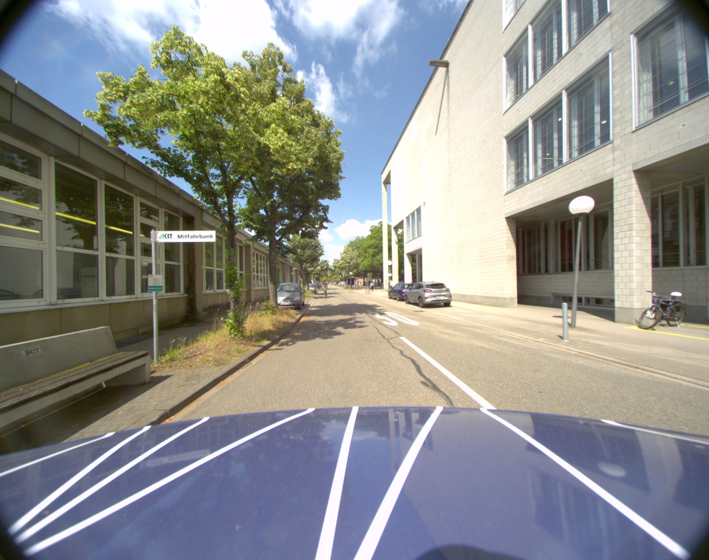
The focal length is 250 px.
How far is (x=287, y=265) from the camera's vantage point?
36.7 metres

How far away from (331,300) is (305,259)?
5.16 m

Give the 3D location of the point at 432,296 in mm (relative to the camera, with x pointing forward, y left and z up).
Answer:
(14092, -4302, -778)

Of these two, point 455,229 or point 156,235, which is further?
point 455,229

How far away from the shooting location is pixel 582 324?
880 cm

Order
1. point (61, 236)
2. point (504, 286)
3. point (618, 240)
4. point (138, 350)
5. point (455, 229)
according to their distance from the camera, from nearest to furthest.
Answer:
point (138, 350) < point (618, 240) < point (61, 236) < point (504, 286) < point (455, 229)

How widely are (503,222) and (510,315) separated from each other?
4.95 metres

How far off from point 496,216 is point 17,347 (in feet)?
56.5

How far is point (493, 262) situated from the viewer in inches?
545

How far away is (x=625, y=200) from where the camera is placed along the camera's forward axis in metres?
7.72

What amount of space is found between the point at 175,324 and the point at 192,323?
700 millimetres

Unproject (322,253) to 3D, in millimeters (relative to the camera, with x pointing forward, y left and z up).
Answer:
(33470, 4438, 3869)

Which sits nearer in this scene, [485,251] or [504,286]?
[504,286]

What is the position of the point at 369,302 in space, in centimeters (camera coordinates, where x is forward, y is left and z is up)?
(2178, -123, -169)

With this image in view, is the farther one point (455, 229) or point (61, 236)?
point (455, 229)

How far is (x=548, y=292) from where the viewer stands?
43.9ft

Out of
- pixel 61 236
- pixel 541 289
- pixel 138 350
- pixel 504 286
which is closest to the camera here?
pixel 138 350

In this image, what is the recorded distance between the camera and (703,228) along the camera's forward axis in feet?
25.7

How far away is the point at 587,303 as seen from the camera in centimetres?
1358

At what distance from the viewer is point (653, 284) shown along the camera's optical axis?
9.10 meters

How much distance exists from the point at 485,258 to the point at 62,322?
55.1ft

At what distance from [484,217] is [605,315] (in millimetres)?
7275

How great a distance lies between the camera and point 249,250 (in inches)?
690
